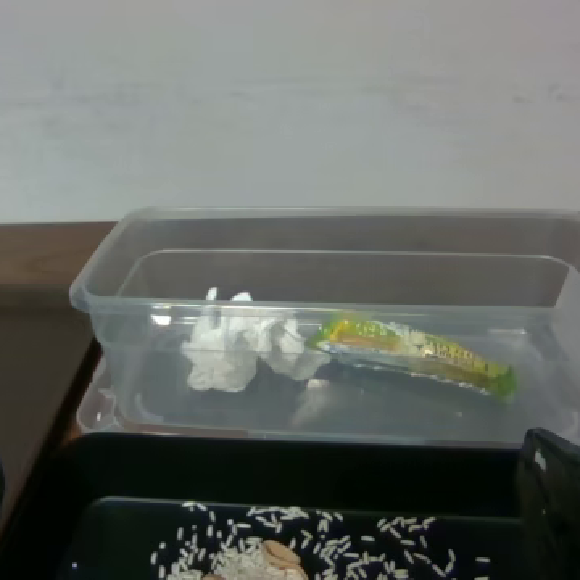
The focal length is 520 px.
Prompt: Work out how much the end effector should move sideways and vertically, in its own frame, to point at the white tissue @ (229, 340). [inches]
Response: Left 0.4 inches, down 2.9 inches.

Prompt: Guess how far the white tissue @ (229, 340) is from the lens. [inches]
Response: 11.3 inches.

